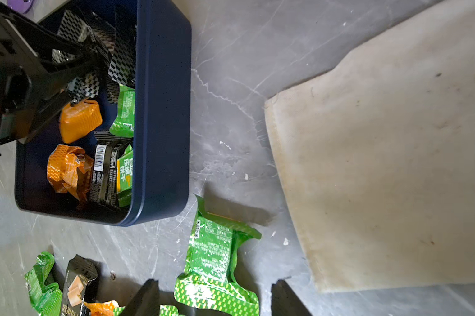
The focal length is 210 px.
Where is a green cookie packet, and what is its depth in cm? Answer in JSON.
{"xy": [206, 287], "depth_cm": 16.8}
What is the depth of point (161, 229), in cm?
20.5
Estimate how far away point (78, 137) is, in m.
0.257
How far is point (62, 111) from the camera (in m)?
0.250
